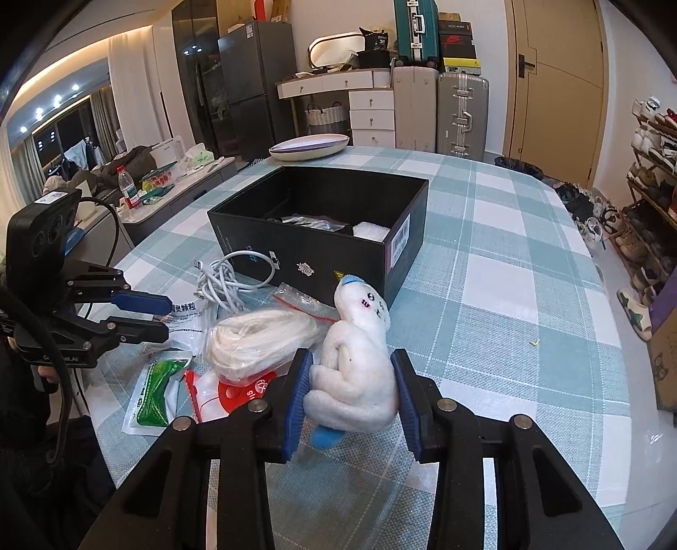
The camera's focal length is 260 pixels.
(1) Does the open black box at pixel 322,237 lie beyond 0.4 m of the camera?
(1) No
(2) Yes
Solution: 1
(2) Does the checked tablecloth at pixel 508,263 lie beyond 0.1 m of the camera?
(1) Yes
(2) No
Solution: 1
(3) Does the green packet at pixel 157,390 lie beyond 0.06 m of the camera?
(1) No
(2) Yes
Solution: 2
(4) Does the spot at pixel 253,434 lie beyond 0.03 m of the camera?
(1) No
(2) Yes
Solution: 2
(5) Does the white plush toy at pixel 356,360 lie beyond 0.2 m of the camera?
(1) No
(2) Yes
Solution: 1
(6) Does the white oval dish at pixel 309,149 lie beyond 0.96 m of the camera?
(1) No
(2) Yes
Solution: 1
